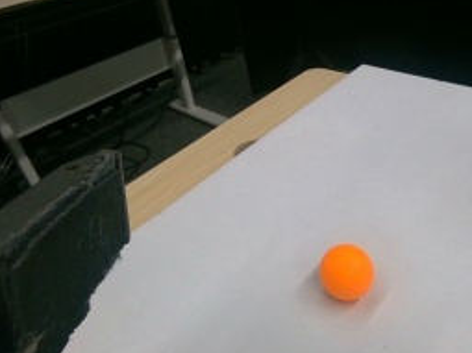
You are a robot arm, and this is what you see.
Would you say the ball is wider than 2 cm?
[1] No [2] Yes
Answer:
2
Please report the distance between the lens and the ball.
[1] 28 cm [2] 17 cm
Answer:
1
